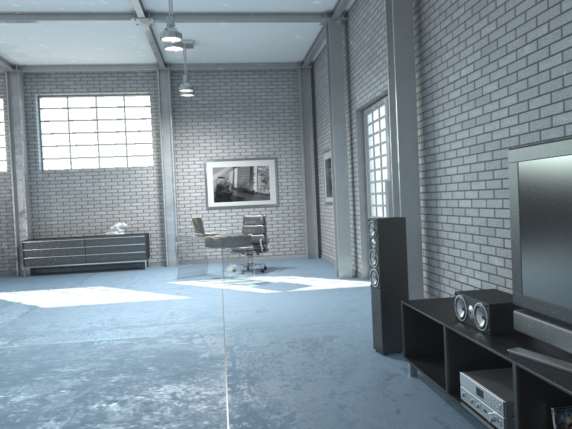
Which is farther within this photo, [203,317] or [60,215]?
[60,215]

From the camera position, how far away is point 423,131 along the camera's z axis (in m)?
5.19

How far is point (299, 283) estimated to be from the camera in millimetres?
7596

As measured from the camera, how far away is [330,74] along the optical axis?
8.01 metres

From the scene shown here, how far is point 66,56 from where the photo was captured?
9518 mm

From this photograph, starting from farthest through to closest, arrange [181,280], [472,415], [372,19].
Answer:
1. [181,280]
2. [372,19]
3. [472,415]

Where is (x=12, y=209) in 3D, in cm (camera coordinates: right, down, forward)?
(-533, -9, 1022)

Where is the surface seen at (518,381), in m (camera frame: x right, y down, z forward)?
(0.98, 0.70, 2.21)

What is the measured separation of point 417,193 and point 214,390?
277 centimetres

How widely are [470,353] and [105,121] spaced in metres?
9.38

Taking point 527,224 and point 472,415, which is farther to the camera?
point 472,415

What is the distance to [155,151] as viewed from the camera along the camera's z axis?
10.5 m

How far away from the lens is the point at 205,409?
312 cm

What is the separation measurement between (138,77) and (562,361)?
9852 mm

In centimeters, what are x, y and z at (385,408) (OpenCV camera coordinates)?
(57, 111, 301)

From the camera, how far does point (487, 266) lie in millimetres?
4083

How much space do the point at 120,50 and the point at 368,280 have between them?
5.88 m

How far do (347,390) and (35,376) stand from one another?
2.32 m

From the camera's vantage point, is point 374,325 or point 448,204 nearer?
point 374,325

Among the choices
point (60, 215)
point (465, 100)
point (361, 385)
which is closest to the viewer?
point (361, 385)

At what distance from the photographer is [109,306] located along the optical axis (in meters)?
6.51

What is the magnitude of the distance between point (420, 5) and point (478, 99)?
1560 millimetres

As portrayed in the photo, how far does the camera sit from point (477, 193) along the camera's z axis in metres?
4.17
